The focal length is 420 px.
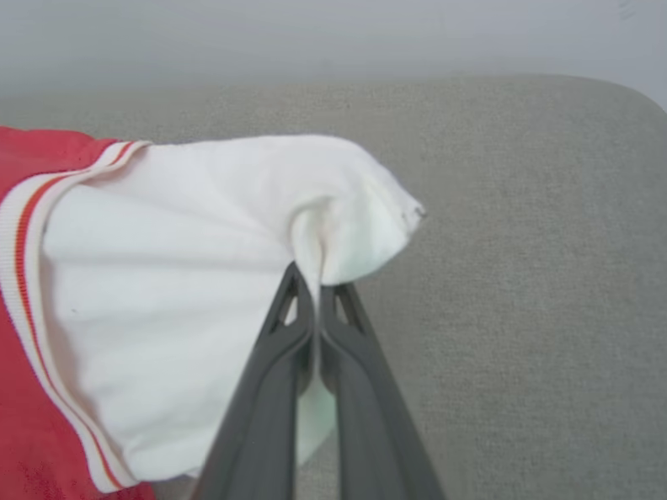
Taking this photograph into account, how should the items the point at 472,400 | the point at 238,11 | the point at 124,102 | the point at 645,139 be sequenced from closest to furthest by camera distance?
the point at 472,400
the point at 645,139
the point at 124,102
the point at 238,11

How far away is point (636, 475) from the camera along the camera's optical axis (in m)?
0.218

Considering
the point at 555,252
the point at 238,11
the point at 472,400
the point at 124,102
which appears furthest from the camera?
the point at 238,11

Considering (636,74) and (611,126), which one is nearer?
(611,126)

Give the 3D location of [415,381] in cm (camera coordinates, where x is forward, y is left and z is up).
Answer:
(24.1, -4.7, -7.6)

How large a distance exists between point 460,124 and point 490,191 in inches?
2.99

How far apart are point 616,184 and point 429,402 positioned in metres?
0.223

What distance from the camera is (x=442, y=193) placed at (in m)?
0.307

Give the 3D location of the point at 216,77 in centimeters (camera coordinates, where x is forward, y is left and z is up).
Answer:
(56.7, 16.5, 24.4)

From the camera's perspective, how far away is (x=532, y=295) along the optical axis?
0.872ft

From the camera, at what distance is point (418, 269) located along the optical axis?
275 millimetres

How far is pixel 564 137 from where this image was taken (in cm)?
34.1

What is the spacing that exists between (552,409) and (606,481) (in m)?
0.042

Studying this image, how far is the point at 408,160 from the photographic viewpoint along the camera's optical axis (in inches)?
12.84

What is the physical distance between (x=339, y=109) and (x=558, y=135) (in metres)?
0.183

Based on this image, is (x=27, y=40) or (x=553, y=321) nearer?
(x=553, y=321)

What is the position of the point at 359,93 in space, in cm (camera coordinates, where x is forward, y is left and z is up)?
(38.1, -2.3, 14.5)

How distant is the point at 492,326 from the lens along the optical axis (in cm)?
25.6

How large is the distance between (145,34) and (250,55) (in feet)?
0.457

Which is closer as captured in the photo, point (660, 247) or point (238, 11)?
point (660, 247)

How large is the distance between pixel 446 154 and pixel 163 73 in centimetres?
44.3

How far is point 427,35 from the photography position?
51.0cm

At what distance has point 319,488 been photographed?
21.3cm
